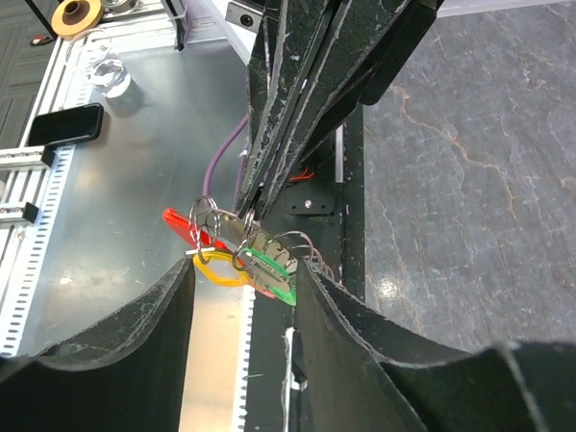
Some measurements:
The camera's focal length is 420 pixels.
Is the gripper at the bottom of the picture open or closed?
The gripper is open, with a gap between its two fingers.
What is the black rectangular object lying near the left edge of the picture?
a smartphone
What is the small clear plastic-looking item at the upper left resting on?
The clear item is on the grey metallic work surface.
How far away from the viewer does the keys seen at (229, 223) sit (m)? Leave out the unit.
0.153
